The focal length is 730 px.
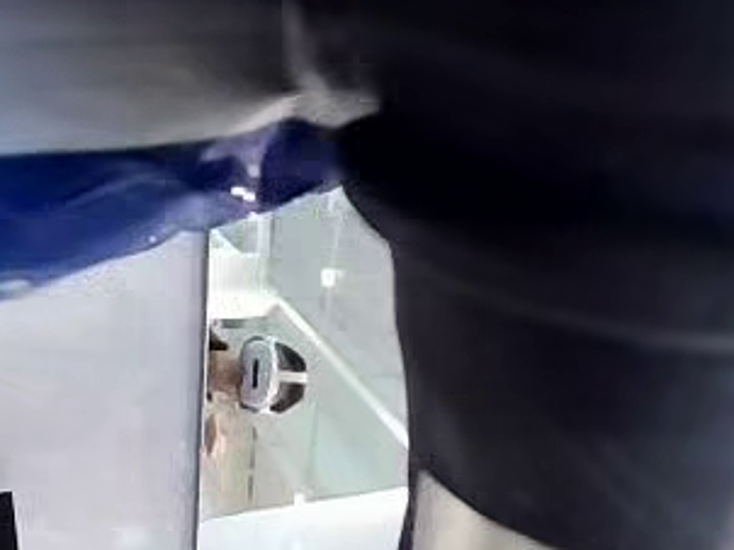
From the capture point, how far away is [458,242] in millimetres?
76

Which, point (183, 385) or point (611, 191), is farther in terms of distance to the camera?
point (183, 385)

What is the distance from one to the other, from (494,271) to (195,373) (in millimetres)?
431

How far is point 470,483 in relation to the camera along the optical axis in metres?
0.092

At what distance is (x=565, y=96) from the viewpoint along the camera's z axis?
68 mm

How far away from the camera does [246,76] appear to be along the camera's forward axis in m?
0.082

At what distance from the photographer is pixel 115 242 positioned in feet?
0.299

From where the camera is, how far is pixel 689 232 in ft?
0.240

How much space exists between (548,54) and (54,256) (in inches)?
2.38

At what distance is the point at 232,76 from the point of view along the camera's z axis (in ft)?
0.264

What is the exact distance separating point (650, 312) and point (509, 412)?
0.063ft

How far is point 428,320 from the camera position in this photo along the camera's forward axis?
8.2cm

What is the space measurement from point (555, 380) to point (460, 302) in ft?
0.043

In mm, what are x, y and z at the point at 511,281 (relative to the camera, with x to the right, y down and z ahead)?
(14, 1, 76)

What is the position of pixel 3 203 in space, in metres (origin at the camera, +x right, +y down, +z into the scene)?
(-0.038, -0.007, 0.073)

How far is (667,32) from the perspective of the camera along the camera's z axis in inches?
2.55

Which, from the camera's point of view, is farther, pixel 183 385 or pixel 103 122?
pixel 183 385

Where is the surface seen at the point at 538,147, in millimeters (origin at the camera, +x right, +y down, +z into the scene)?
(16, -12, 71)

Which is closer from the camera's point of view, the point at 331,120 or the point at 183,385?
the point at 331,120

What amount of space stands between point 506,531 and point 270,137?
5.7cm
